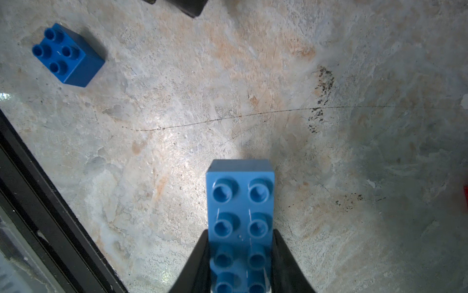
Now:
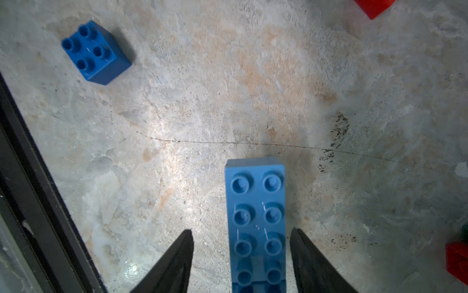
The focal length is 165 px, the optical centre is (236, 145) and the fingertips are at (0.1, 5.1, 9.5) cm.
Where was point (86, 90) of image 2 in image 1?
[68, 95]
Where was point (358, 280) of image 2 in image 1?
[371, 239]
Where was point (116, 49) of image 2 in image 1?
[86, 48]
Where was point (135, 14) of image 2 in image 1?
[99, 10]
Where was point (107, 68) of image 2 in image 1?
[80, 67]
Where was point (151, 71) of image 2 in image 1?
[124, 64]
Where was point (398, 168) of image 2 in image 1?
[396, 113]
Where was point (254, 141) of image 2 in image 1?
[237, 113]
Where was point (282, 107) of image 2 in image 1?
[260, 72]
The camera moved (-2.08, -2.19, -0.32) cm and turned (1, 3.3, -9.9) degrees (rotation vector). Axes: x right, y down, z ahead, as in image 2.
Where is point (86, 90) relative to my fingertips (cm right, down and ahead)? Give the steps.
In image 1: (68, 95)
Lens distortion: small
Corrected for the turn = (68, 95) rotated by (-1, -3.3, 9.9) degrees = (61, 65)
Disparity in x = 61 - 86 = -25 px
Pixels from centre = 61 - 236 = -175 px
Depth = (focal length * move right - pixels from centre * move ahead) / disparity = (165 * (-2.08) - (-175) * (-0.32)) / (-25) = (-343.2 - 56) / (-25) = -399.2 / (-25) = 16.0 cm
Right of the camera: about -14.7 cm
Down from the camera: about -4.9 cm
From the fingertips = (right, down, depth) - fingertips = (-14.7, -4.9, 16.0) - (0.1, 5.1, 9.5) = (-14.8, -10.0, 6.5) cm
Between the fingers? no
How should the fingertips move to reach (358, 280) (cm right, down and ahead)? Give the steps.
In image 1: (371, 239)
Lens distortion: small, but non-square pixels can throw off triangulation
Depth by eye: about 18.3 cm
Right of the camera: about 13.5 cm
Down from the camera: about 14.1 cm
From the fingertips = (right, down, depth) - fingertips = (13.5, 14.1, 18.3) - (0.1, 5.1, 9.5) = (13.4, 9.0, 8.8) cm
Between the fingers? no
